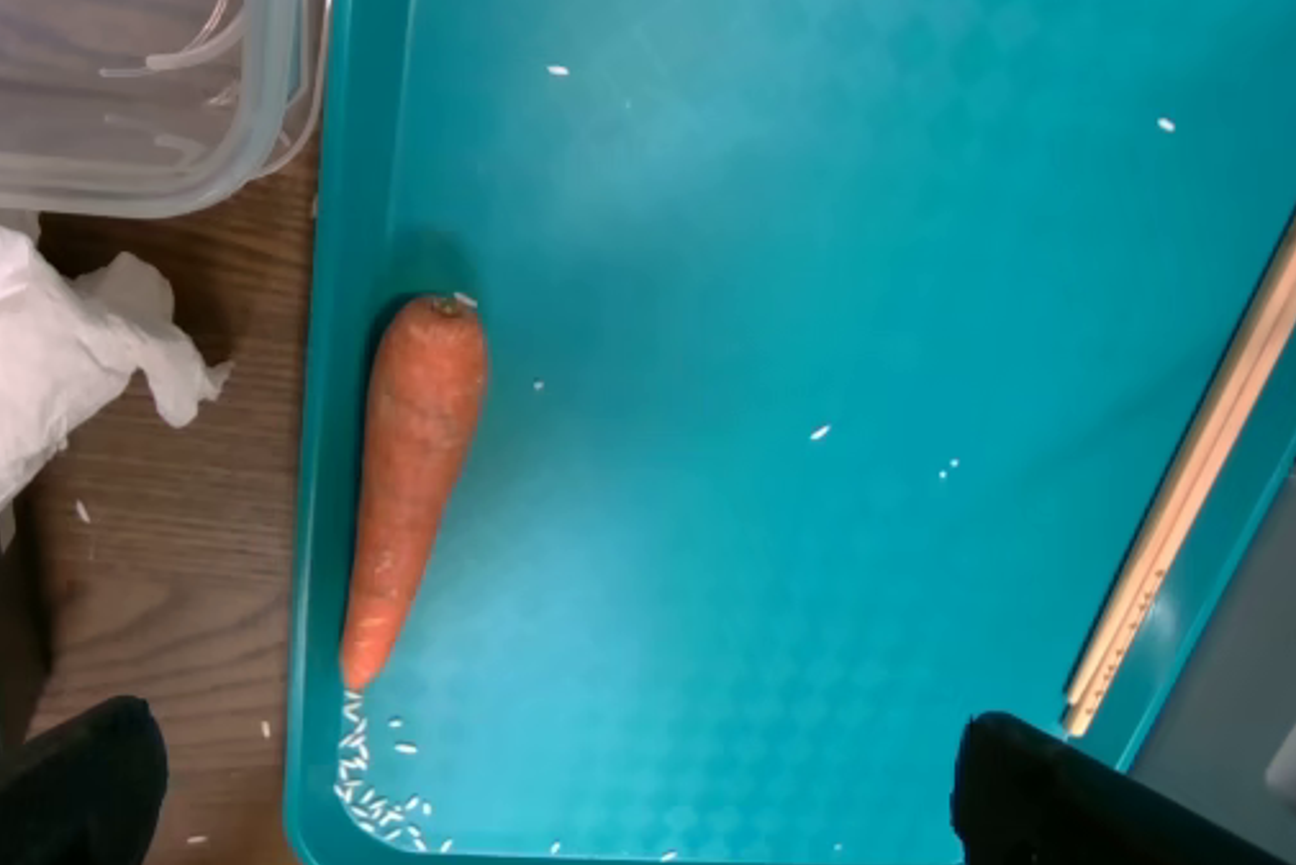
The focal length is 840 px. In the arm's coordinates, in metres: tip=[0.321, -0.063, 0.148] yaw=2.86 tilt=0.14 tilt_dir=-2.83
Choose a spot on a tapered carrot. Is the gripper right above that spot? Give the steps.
Tapered carrot: at (432, 368)
Where the gripper would land: (495, 368)
Gap right in the image ≈ -0.017 m
Gap up in the image ≈ 0.008 m
Image right, in the arm's axes = (cos(yaw), sin(yaw)) = (cos(2.86), sin(2.86)) = (-0.961, 0.278)
Image up, in the arm's axes = (-sin(yaw), cos(yaw)) = (-0.278, -0.961)
Move = gap right × image right + gap up × image up = -0.017 × (-0.961, 0.278) + 0.008 × (-0.278, -0.961) = (0.014, -0.012) m
Target = tip + move = (0.321, -0.063) + (0.014, -0.012) = (0.335, -0.075) m
Length of the move = √(0.014² + (-0.012)²) = 0.018 m
Lined up (within 0.02 m)? 0.018 < 0.02, so yes
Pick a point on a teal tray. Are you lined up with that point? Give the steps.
Teal tray: at (853, 227)
Where the gripper would land: (495, 368)
Gap right in the image ≈ 0.099 m
Gap up in the image ≈ 0.039 m
Image right, in the arm's axes = (cos(yaw), sin(yaw)) = (cos(2.86), sin(2.86)) = (-0.961, 0.278)
Image up, in the arm's axes = (-sin(yaw), cos(yaw)) = (-0.278, -0.961)
Move = gap right × image right + gap up × image up = 0.099 × (-0.961, 0.278) + 0.039 × (-0.278, -0.961) = (-0.106, -0.010) m
Target = tip + move = (0.321, -0.063) + (-0.106, -0.010) = (0.215, -0.073) m
Length of the move = √((-0.106)² + (-0.010)²) = 0.106 m
Lined up (within 0.02 m)? 0.106 ≥ 0.02, so no
